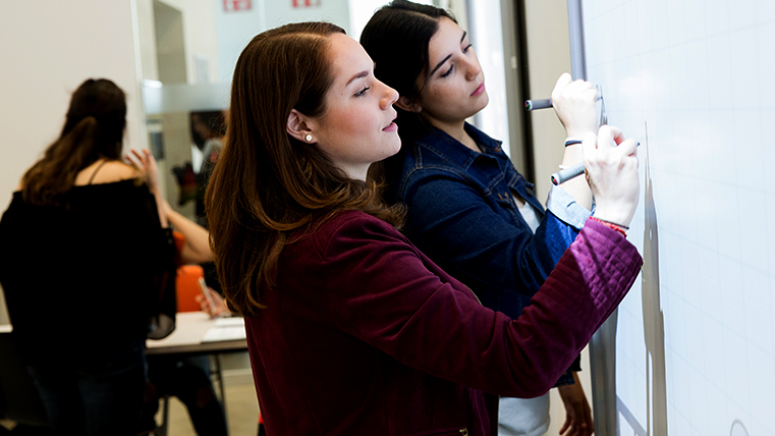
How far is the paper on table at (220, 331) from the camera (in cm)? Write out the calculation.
Endpoints: (201, 339), (246, 335)
Actual size ≈ 15.8 cm
Size in the image = √((246 - 201)² + (339 - 335)²) = 45 px
Focal length ≈ 740 px
Depth = focal length × actual size / size in the image = 740 × 15.8 / 45 = 259.8 cm
